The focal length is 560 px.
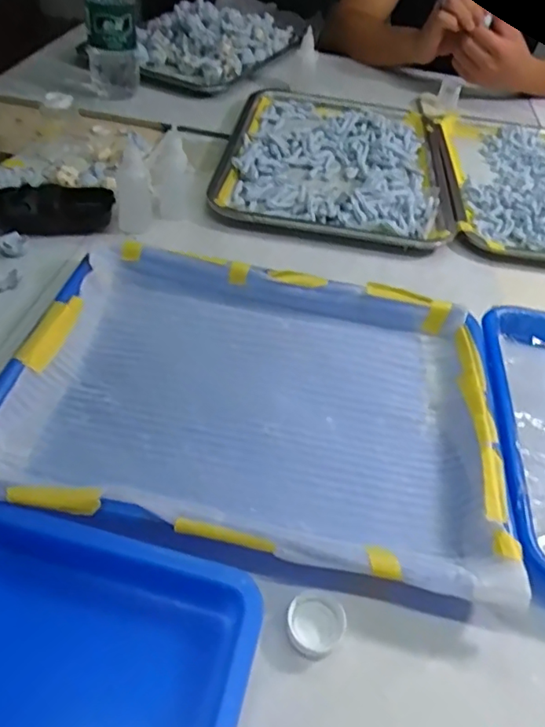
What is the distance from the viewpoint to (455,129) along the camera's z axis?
0.774 metres

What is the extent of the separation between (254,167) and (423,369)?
32.4cm

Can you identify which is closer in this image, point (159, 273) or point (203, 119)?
point (159, 273)

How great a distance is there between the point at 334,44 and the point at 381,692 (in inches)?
43.04

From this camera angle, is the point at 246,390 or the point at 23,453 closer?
the point at 23,453

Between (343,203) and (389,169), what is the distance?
0.434 ft

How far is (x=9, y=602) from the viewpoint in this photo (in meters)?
0.289

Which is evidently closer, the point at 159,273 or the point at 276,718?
the point at 276,718

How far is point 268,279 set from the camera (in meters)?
0.474

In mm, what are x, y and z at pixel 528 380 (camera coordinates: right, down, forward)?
(203, 13, 442)

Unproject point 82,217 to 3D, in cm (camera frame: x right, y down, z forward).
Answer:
(-18.3, -14.1, 53.1)

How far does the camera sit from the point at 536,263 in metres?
0.581

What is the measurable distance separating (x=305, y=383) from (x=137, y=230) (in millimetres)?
254

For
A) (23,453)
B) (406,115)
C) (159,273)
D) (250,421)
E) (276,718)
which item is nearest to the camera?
(276,718)

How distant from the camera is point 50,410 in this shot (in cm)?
37.9

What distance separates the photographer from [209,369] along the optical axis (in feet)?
1.403

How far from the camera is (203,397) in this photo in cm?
41.3

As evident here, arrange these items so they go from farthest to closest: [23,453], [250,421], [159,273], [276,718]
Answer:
[159,273] > [250,421] > [23,453] > [276,718]

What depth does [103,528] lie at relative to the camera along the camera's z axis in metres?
0.307

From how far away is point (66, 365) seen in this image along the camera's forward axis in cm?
39.9

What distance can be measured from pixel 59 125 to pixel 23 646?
0.575 metres

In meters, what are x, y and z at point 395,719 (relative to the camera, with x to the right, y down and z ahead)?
(0.061, 0.175, 0.284)

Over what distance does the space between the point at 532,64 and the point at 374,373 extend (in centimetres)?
71.3
